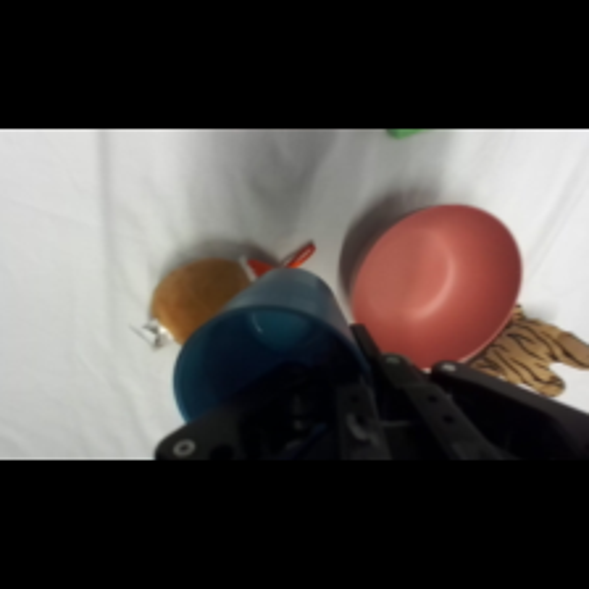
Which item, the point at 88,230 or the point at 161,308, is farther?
the point at 88,230

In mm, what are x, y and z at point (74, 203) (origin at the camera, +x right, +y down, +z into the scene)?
(-213, -92, 307)

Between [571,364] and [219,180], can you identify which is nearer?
[219,180]

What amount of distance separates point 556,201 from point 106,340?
535 mm

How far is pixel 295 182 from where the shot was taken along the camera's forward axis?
322 mm

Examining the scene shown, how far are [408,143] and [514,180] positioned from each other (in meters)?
0.129

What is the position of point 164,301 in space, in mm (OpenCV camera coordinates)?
(-116, 2, 281)

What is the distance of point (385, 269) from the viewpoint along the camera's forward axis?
0.360 metres

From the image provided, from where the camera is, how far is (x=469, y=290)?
36.5 cm

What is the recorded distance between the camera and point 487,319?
353 millimetres

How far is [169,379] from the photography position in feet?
1.276

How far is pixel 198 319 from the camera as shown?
0.279 metres

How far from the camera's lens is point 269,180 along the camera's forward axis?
1.045 feet

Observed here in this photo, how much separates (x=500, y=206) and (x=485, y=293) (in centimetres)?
9.9

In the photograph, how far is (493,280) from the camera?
34.4 cm

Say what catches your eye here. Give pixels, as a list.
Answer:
- blue cup (264, 353)

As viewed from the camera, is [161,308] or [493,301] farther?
[493,301]
